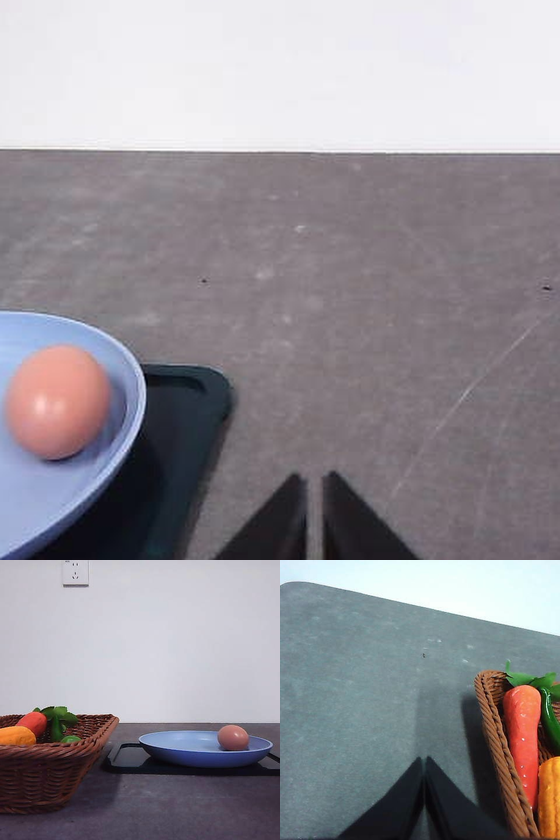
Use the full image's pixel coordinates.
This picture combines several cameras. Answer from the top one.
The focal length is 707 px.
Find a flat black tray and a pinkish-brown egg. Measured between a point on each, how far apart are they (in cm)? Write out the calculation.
Flat black tray: pixel (134, 546), depth ≈ 27.6 cm
Pinkish-brown egg: pixel (57, 402), depth ≈ 29.3 cm
Difference across the image ≈ 6.5 cm
Depth difference = 29.3 - 27.6 = 1.7 cm
Straight-line distance = sqrt(difference across the image^2 + depth difference^2) = sqrt(6.5^2 + 1.7^2) = 6.7 cm
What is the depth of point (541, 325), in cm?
41.8
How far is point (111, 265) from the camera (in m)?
0.498
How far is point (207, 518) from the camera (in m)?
0.292
